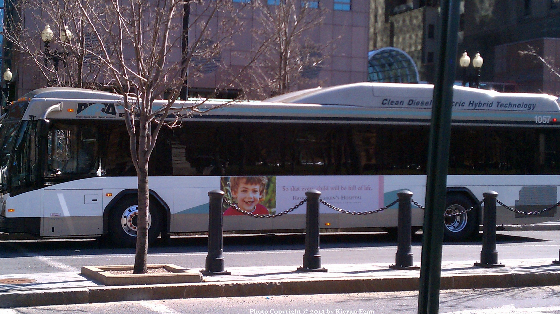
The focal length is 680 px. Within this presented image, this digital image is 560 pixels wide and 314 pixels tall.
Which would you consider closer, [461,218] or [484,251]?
[484,251]

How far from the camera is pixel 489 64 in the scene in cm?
6260

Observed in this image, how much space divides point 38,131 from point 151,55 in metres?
4.91

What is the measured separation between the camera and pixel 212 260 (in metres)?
9.04

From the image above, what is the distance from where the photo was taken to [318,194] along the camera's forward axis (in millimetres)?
9541

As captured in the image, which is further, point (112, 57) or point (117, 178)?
point (112, 57)

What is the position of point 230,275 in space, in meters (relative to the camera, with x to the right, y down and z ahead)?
(-0.65, 1.57, 8.95)

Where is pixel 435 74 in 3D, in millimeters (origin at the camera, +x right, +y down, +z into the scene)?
(847, -451, 3699)

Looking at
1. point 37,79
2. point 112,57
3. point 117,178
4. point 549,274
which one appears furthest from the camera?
point 37,79

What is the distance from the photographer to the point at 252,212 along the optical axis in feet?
45.3

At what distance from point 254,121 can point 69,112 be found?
11.9ft

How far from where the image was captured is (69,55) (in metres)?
19.6

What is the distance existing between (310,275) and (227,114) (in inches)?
214

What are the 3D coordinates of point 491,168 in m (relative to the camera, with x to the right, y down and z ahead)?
(4.81, 0.25, 15.51)

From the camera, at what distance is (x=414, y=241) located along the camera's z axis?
51.2ft

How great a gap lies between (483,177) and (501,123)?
133 centimetres

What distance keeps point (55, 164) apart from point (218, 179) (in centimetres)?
315

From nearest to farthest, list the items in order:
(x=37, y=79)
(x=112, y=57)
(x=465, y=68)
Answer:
(x=112, y=57) → (x=37, y=79) → (x=465, y=68)

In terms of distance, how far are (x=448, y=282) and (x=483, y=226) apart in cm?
179

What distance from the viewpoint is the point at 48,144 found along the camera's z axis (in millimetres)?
12479

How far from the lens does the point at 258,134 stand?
13827mm

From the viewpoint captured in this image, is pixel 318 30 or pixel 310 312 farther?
pixel 318 30

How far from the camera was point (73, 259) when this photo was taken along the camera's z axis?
11619 mm
